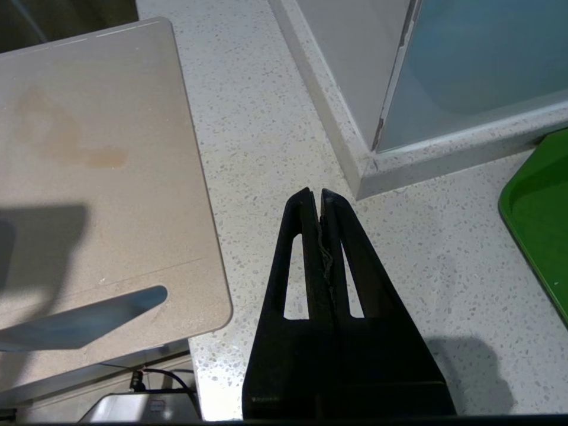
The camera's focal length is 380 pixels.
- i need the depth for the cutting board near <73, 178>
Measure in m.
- Around 0.397 m
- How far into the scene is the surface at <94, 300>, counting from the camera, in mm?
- Around 343 mm
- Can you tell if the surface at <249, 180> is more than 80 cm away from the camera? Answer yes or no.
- No
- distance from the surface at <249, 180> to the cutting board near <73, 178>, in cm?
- Around 18.5 cm
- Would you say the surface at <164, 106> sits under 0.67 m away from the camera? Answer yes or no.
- Yes
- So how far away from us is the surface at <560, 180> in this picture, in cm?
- Around 36.8 cm
